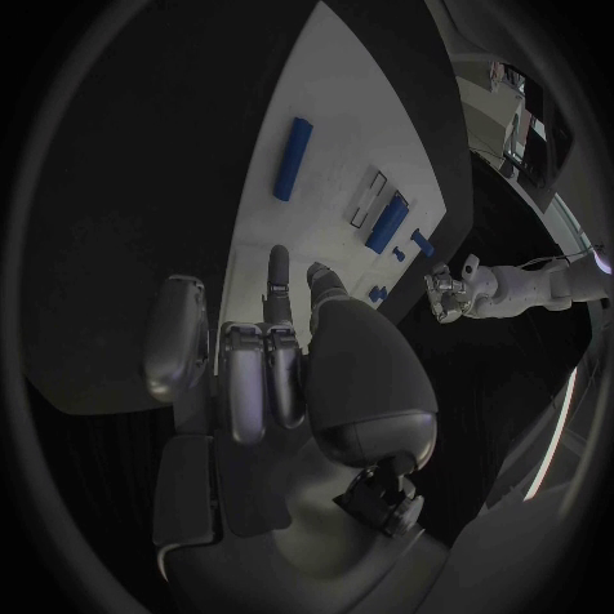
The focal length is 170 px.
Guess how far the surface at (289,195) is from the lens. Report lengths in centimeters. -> I'd say 13 cm.
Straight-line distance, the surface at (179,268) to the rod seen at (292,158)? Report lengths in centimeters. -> The distance is about 12 cm.
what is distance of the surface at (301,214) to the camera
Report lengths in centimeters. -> Estimated at 16 cm.
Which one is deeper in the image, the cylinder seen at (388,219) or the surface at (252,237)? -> It would be the cylinder seen at (388,219).
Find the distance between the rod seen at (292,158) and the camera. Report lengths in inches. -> Somewhere near 4 in.
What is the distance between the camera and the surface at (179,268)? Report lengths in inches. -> Maybe 5 in.
